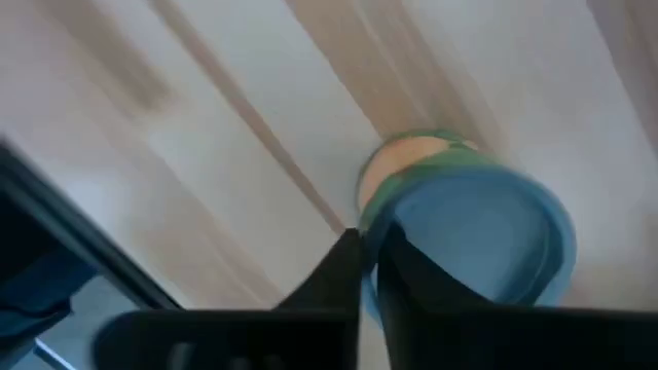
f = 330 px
Who's farther from the camera here, pixel [22, 174] or pixel [463, 94]? -> Pixel [22, 174]
how about pixel [479, 98], is it farther than 6cm from the camera -> Yes
Pixel [338, 194] is how far from pixel [479, 98]? -> About 7.1cm
Work out how far pixel [28, 202] is from the camera's viewpoint. -> About 16.8cm
Length of the straight line joining pixel [351, 197] and pixel [323, 127]? -> About 3.4cm
